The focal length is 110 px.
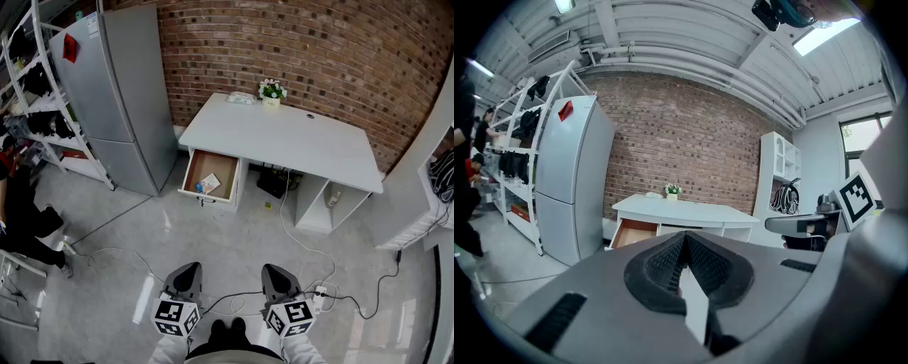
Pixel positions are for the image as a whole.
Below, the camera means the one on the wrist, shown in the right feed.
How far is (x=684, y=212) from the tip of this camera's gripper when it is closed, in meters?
0.739

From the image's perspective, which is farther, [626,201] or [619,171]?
[619,171]

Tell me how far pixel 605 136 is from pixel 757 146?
216.2cm

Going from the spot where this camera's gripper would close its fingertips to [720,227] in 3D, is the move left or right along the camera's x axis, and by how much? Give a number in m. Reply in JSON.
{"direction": "right", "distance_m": 0.309}

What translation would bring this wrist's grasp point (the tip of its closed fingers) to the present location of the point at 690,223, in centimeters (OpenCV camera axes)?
(5.0, 27.6, 66.5)

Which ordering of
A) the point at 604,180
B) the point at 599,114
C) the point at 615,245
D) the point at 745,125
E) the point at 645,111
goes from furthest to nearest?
the point at 745,125
the point at 645,111
the point at 604,180
the point at 599,114
the point at 615,245

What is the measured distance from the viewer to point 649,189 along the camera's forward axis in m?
1.244

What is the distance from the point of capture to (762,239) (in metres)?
1.214

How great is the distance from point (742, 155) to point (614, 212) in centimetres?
192.5

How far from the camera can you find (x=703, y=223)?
790mm

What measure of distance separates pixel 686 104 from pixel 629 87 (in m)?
0.863

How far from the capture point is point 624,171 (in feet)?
3.871

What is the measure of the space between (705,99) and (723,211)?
1559mm

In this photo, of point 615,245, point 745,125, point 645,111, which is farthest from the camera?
point 745,125

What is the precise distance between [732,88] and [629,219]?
217.2 centimetres

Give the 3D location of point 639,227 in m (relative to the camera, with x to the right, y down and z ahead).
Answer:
(-0.352, 0.381, 0.792)

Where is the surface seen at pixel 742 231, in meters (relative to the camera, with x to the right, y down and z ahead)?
(0.591, 0.512, 0.928)

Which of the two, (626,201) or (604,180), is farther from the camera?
(604,180)

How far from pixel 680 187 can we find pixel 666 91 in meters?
1.345

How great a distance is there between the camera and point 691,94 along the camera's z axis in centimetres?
130.8

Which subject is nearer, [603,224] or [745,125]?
[603,224]

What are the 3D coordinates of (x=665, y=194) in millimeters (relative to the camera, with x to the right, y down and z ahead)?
(-200, 174, 1283)

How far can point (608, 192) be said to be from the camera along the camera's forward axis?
114.5 centimetres

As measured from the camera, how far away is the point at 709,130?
1.371 meters

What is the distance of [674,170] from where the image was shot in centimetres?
129.6

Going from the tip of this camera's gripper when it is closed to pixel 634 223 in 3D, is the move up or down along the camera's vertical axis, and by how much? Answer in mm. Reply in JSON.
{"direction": "down", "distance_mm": 287}

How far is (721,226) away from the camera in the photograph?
81.7 cm
